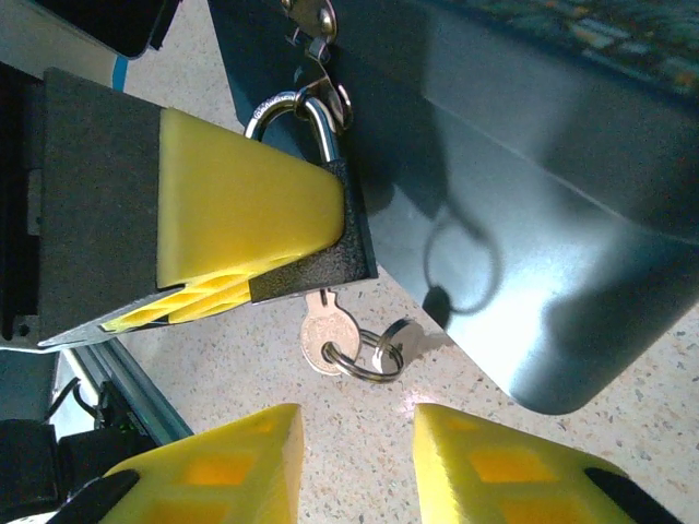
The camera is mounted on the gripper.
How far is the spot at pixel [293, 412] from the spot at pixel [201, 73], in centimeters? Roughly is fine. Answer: Looks like 40 cm.
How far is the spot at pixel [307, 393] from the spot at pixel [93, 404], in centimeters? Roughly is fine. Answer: Looks like 41 cm.
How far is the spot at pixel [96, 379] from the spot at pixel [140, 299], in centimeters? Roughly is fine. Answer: Looks like 56 cm.
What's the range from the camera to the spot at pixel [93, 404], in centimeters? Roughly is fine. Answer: Roughly 54 cm from the viewpoint.
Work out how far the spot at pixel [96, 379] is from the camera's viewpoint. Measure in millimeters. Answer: 546 mm, roughly.
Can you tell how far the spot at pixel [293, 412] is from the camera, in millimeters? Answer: 84 mm from the camera.
